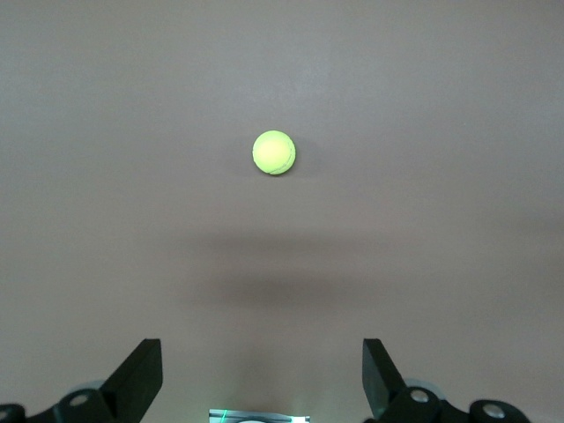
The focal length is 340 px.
Query: How about the tennis ball, does it exceed 10cm across? Format: JSON
Result: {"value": false}
Query: What's the distance to the tennis ball from the camera position? In cm, please. No need to be exact. Format: JSON
Result: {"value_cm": 51}
